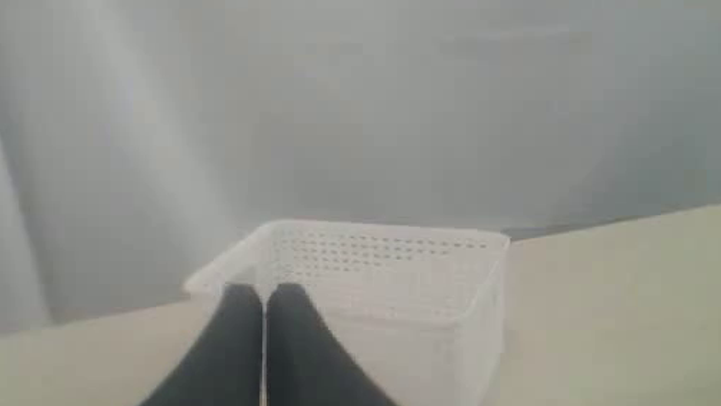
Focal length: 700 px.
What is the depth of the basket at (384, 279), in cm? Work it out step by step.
True size ≈ 24.2 cm
Opposite edges: (269, 222), (501, 351)
Apparent size = √((501 - 269)² + (351 - 222)²) = 265 px
Distance = focal length × true size / apparent size = 700 × 24.2 / 265 = 63.9 cm
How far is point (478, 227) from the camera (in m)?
1.079
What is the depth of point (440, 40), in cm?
99.2
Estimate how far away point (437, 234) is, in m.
0.610
